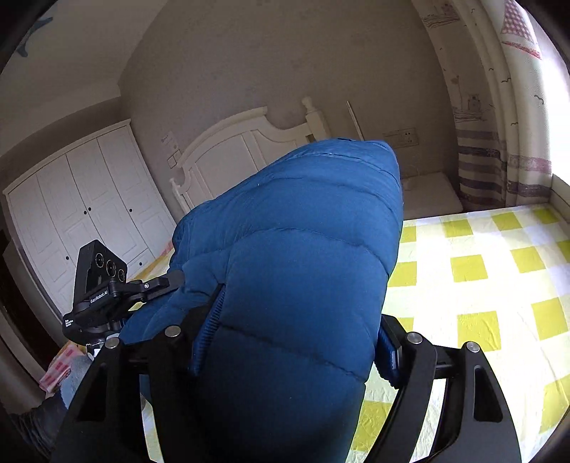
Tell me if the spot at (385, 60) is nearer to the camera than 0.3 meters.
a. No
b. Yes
a

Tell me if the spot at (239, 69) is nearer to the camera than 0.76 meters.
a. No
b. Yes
a

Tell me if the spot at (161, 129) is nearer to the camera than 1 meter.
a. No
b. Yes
a

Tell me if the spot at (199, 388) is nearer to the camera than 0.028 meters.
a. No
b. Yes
a

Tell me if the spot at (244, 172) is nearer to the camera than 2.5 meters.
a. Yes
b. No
a

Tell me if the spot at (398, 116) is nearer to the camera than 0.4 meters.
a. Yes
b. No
b

